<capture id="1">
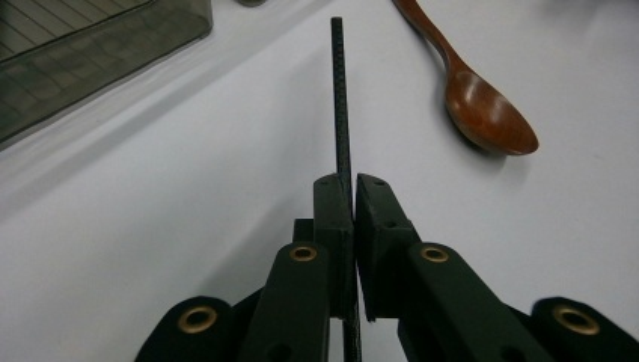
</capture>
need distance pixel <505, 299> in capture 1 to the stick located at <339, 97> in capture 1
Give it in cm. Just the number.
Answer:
11.1
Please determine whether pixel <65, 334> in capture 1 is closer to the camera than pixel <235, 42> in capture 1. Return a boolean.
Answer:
true
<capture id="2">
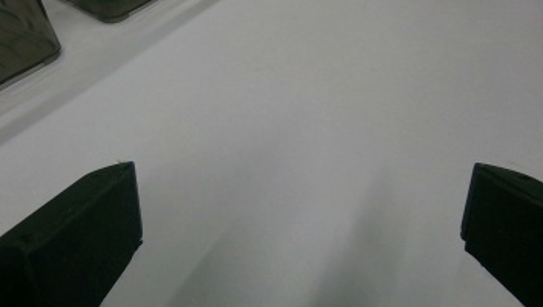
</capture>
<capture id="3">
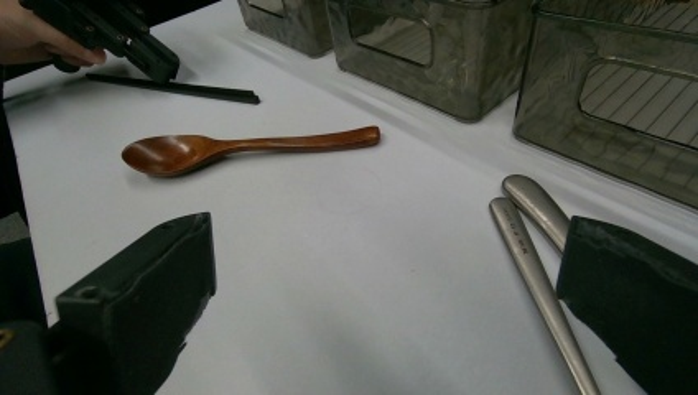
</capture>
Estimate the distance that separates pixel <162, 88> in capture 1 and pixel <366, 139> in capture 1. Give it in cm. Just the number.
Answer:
11.2
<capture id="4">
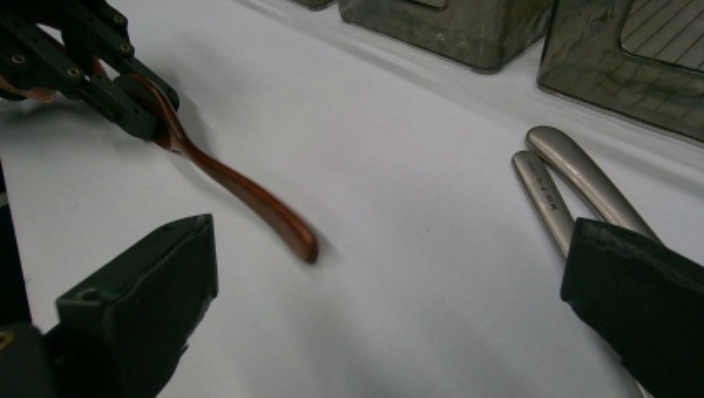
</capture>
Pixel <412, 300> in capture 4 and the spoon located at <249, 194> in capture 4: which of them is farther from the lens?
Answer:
spoon located at <249, 194> in capture 4
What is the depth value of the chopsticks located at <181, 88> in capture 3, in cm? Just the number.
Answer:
34.3
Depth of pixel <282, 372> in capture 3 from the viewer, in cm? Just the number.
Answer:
14.9
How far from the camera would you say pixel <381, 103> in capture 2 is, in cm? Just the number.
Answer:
18.7
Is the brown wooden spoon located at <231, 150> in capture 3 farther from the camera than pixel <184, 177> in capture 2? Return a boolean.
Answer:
true
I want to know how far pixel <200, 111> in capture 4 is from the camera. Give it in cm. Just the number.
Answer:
24.7
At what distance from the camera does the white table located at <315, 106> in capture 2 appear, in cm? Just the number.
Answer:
18.0
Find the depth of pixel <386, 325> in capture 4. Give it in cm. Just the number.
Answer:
13.2
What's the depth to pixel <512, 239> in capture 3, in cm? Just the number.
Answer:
17.1
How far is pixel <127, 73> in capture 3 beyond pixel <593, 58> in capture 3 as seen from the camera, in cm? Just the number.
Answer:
24.0
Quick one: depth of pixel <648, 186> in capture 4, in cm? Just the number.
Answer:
15.0
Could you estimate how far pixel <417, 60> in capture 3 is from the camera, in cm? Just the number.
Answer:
24.4
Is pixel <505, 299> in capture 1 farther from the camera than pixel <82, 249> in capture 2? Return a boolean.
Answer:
true
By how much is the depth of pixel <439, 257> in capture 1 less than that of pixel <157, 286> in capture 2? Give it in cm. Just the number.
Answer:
4.7
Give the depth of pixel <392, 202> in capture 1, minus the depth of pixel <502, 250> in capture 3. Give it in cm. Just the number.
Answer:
-8.2
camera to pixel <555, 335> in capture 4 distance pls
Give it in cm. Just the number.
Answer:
12.0
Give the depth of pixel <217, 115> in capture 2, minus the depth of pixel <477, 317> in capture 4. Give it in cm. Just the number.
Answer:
4.1
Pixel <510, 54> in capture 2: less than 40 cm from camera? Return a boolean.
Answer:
true
